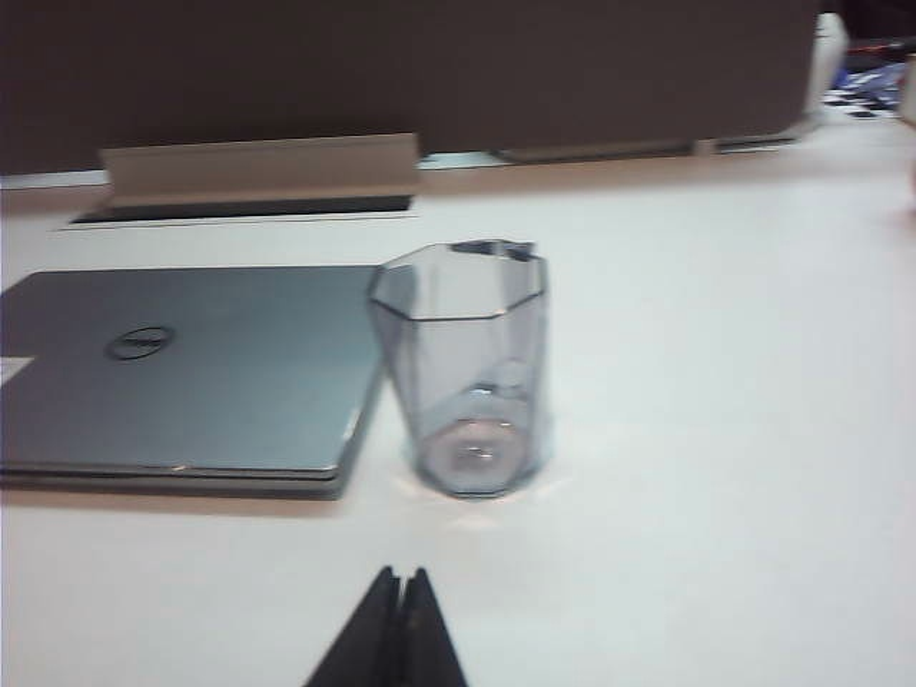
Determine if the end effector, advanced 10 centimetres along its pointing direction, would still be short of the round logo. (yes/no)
yes
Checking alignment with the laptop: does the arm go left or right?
left
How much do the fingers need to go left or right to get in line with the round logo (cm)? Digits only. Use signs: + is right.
-21
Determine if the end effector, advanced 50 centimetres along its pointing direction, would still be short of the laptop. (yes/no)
no
